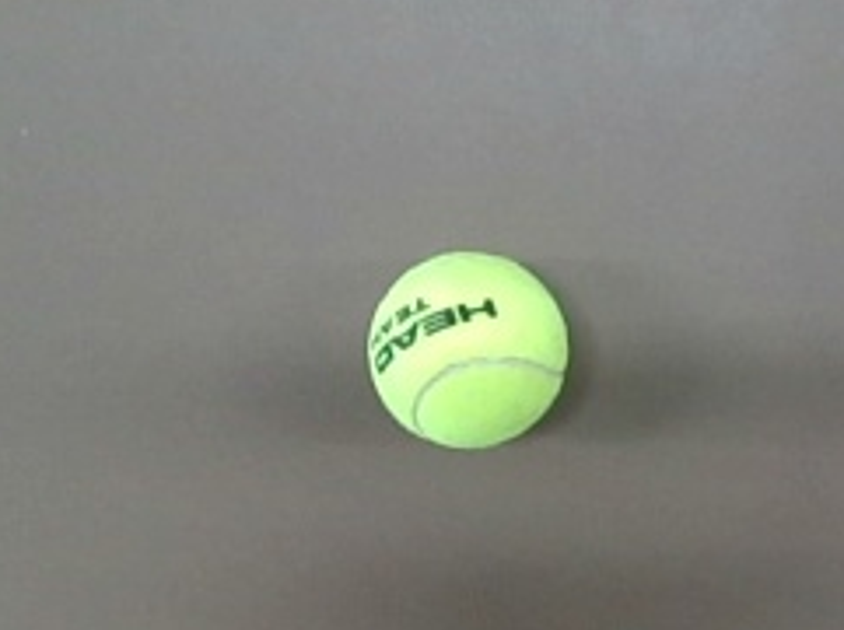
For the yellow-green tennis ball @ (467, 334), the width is sixty-four millimetres.
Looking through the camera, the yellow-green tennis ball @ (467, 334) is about four hundred thirty-one millimetres away.
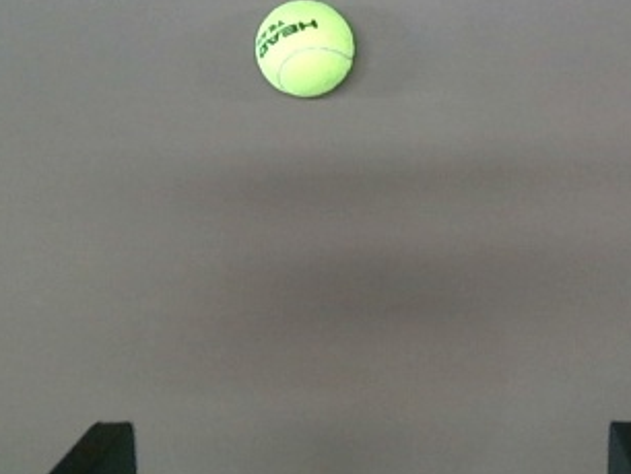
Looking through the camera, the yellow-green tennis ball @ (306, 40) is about five hundred twenty-three millimetres away.
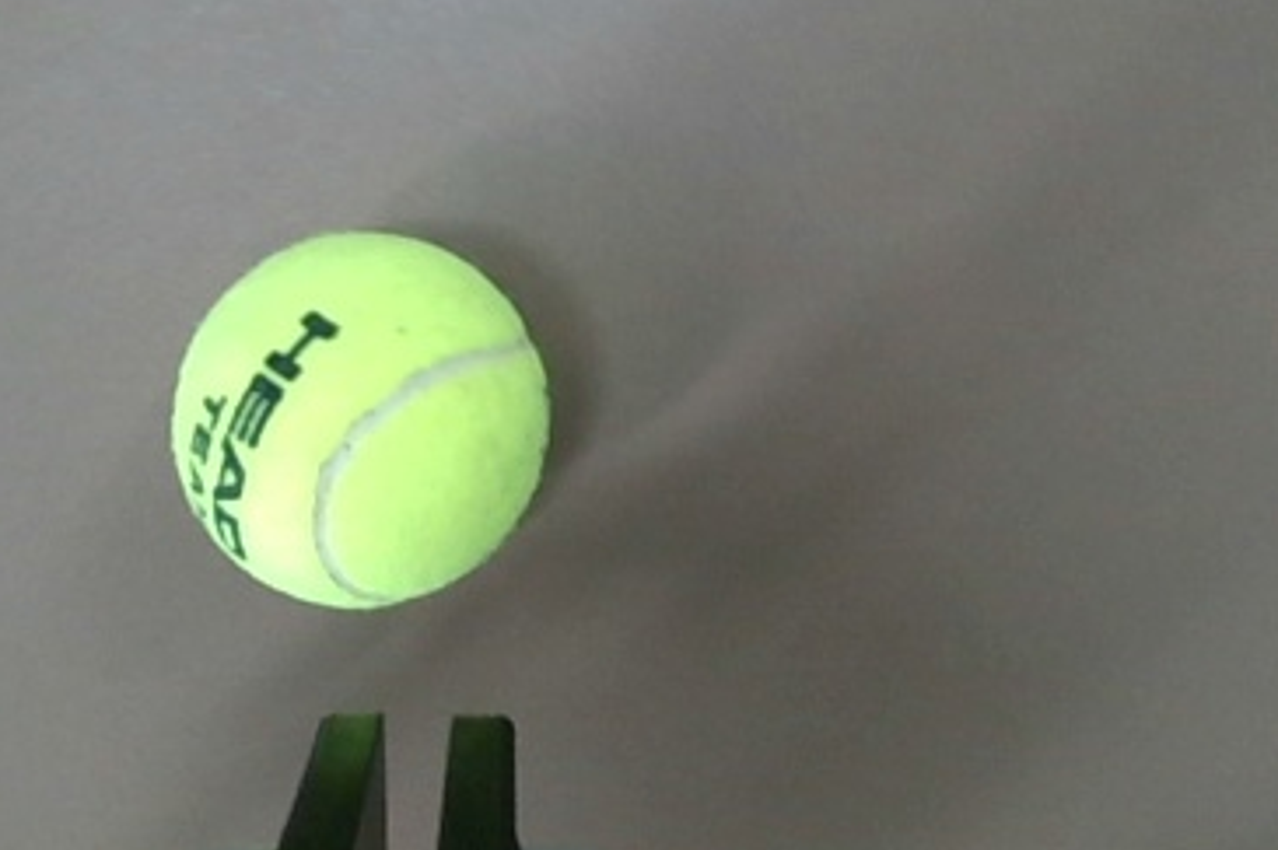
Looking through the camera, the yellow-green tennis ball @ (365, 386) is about two hundred fourteen millimetres away.
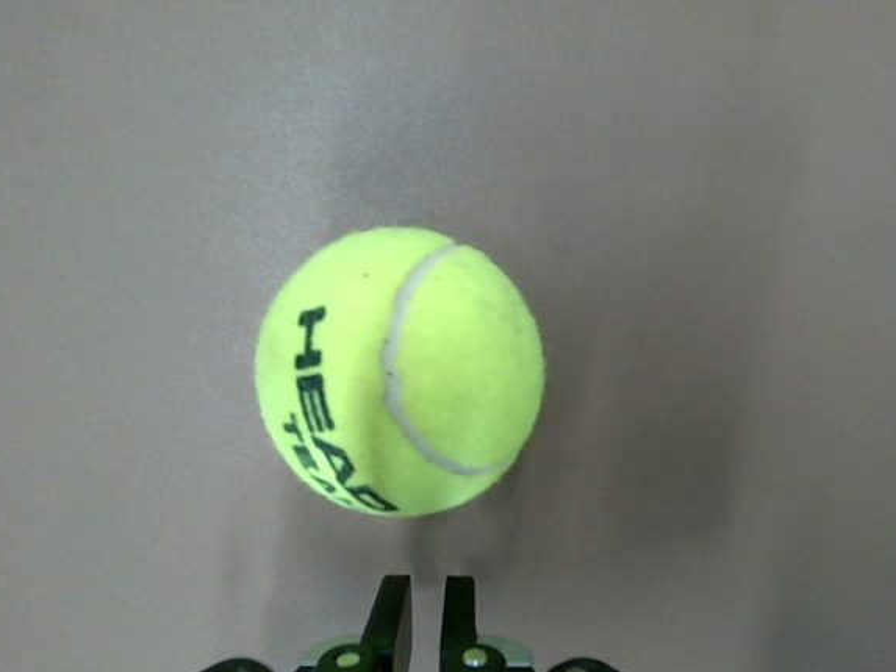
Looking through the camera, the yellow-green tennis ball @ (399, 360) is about one hundred thirteen millimetres away.
